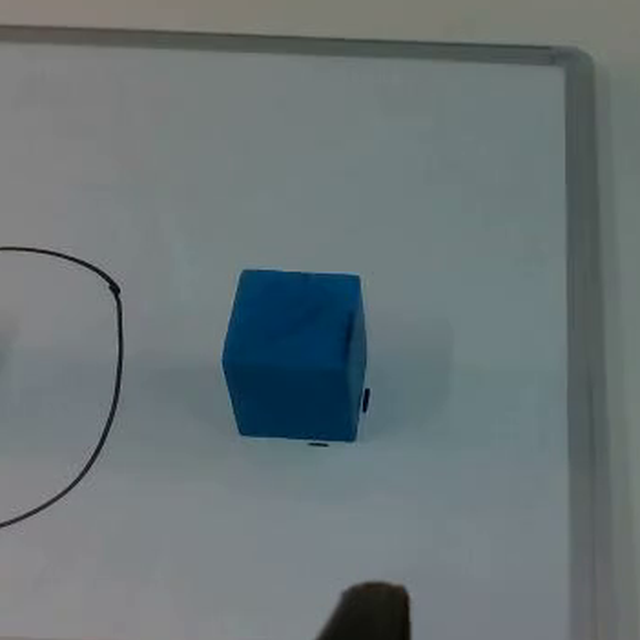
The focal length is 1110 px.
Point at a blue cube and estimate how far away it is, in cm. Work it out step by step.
Position in the image: (294, 354)
Endpoints: (295, 272), (295, 440)
Span in the image = 440 − 272 = 168 px
True span ≈ 6.9 cm
Depth = focal length × true span / span in the image = 1110 × 6.9 / 168 = 45.6 cm
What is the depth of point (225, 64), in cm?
63.1
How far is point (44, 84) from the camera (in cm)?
61.7
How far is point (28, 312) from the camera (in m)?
0.508
